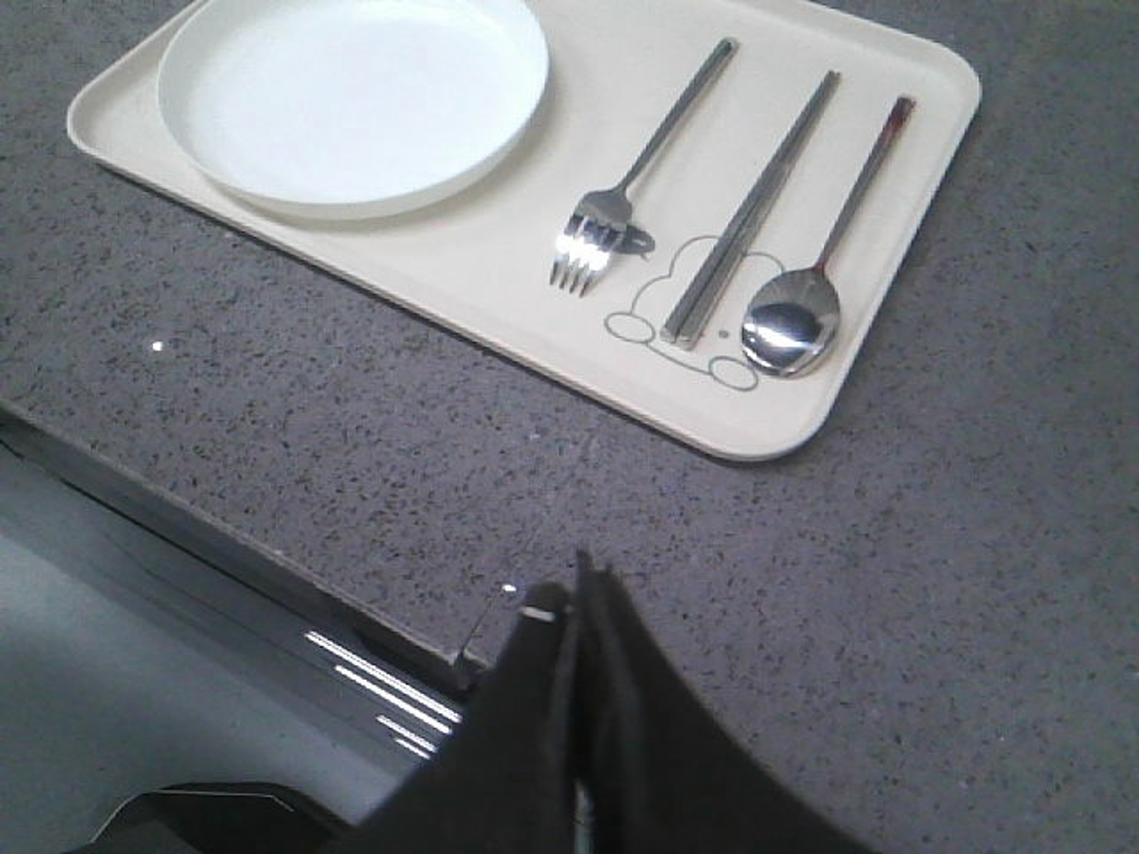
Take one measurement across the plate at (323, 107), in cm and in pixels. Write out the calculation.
Actual size ≈ 17.7 cm
Opposite edges: (159, 109), (534, 109)
Size in pixels = 534 − 159 = 375 px
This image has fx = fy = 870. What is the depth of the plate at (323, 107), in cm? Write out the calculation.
Depth = focal length × actual size / size in pixels = 870 × 17.7 / 375 = 41.1 cm
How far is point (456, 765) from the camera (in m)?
0.073
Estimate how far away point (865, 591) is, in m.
0.306
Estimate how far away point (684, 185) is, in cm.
40.9
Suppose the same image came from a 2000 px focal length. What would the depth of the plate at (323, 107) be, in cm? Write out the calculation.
Depth = focal length × actual size / size in pixels = 2000 × 17.7 / 375 = 94.4 cm
